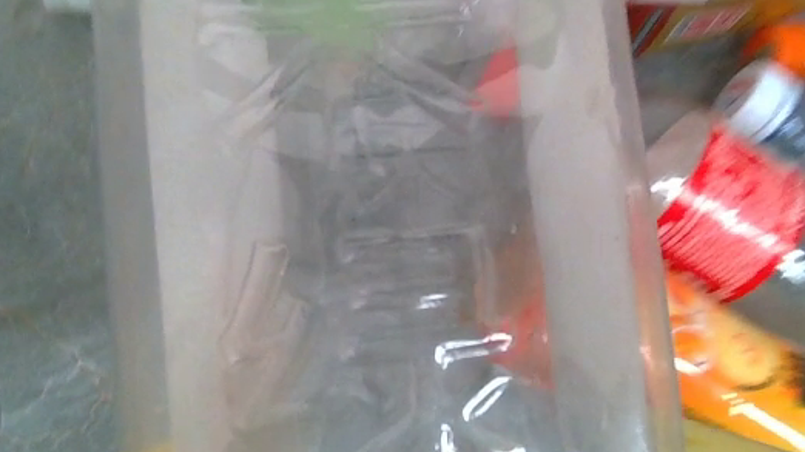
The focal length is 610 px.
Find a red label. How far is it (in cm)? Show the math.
Location: (741, 213)
Edge pixels: (699, 279), (773, 159)
Apparent span = sqrt((773 - 699)^2 + (279 - 159)^2) = 141 px
Physical span: about 5.0 cm
Depth = focal length * physical span / apparent span = 610 * 5.0 / 141 = 21.6 cm
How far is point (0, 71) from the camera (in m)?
0.23
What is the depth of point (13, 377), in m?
0.21
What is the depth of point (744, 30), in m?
0.28
